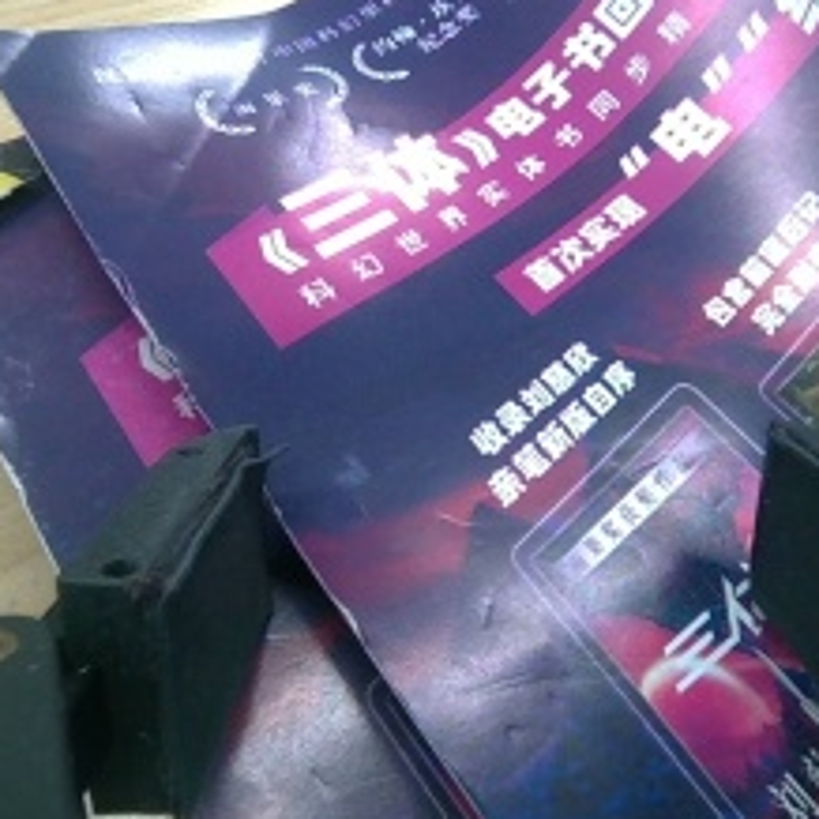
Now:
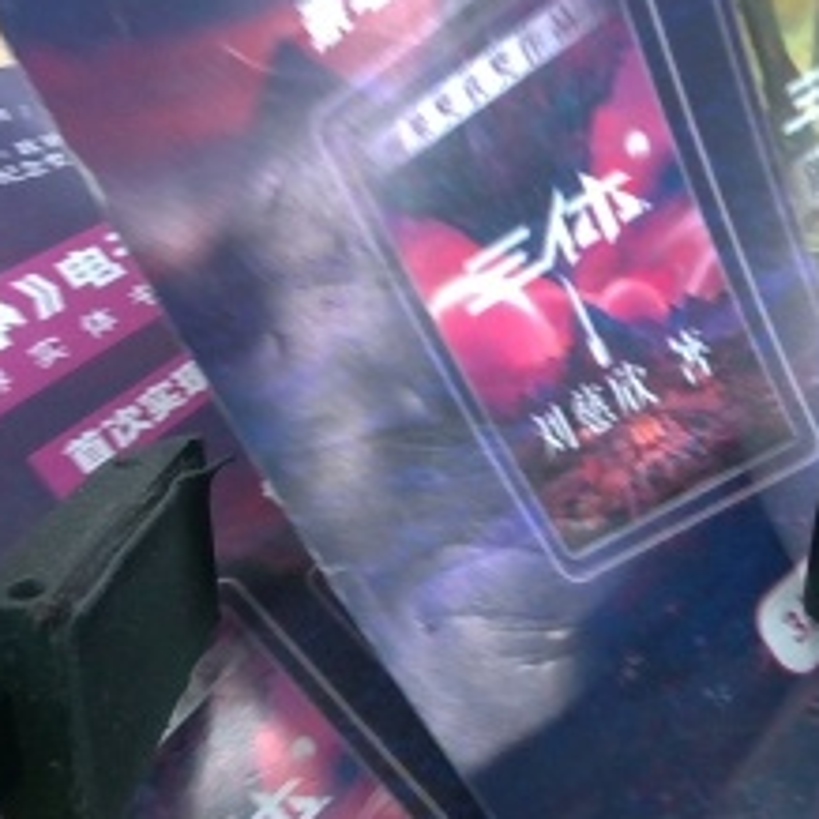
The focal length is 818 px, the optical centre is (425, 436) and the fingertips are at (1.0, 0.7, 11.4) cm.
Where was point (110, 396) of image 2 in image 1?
[553, 229]
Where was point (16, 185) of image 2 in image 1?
[439, 51]
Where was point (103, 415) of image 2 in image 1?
[550, 244]
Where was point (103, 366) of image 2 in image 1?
[541, 204]
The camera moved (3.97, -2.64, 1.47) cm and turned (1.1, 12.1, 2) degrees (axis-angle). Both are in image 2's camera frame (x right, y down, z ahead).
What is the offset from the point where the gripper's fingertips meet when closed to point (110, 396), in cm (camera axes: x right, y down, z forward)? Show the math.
Match in image 1: (553, 229)
Lens distortion: small
Without the rotation = (553, 229) rotated by (-1.1, -12.1, -2) degrees = (372, 246)
Parallax in x = 372 - 110 = 262 px
Pixels from centre = 372 - 425 = -53 px
Depth = (focal length · move right - pixels from centre · move ahead) / parallax = (818 · 3.97 - (-53) · 1.47) / 262 = (3247.46 - (-77.91)) / 262 = 3325.37 / 262 = 12.7 cm
Right of the camera = (x - centre x) · depth / focal length = (110 - 425) · 12.7 / 818 = -4.9 cm
Down from the camera = (y - centre y) · depth / focal length = (396 - 436) · 12.7 / 818 = -0.6 cm
Offset = (right, down, depth) - fingertips = (-4.9, -0.6, 12.7) - (1.0, 0.7, 11.4) = (-5.9, -1.3, 1.3) cm
Is that point where the fingertips would close? no
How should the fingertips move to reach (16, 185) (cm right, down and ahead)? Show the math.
Match in image 1: (439, 51)
Lens distortion: small
Without the rotation = (439, 51) rotated by (-1.1, -12.1, -2) degrees = (251, 65)
Parallax in x = 251 - 16 = 235 px
Pixels from centre = 251 - 425 = -174 px
Depth = (focal length · move right - pixels from centre · move ahead) / parallax = (818 · 3.97 - (-174) · 1.47) / 235 = (3247.46 - (-255.78)) / 235 = 3503.24 / 235 = 14.9 cm
Right of the camera = (x - centre x) · depth / focal length = (16 - 425) · 14.9 / 818 = -7.5 cm
Down from the camera = (y - centre y) · depth / focal length = (185 - 436) · 14.9 / 818 = -4.6 cm
Offset = (right, down, depth) - fingertips = (-7.5, -4.6, 14.9) - (1.0, 0.7, 11.4) = (-8.5, -5.3, 3.5) cm
Is that point where the fingertips would close? no
